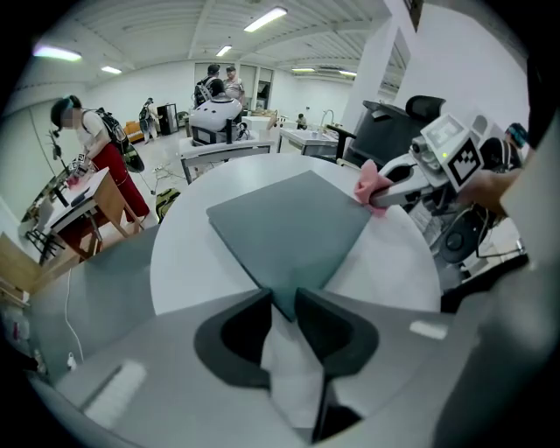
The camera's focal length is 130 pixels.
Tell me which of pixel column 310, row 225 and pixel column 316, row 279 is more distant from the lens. pixel column 310, row 225
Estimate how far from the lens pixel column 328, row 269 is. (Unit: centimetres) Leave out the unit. 14.0
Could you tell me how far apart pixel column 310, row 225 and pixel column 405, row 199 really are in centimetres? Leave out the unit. 15.4
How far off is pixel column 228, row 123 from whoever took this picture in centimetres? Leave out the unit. 73.6
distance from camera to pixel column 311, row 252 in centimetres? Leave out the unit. 14.6
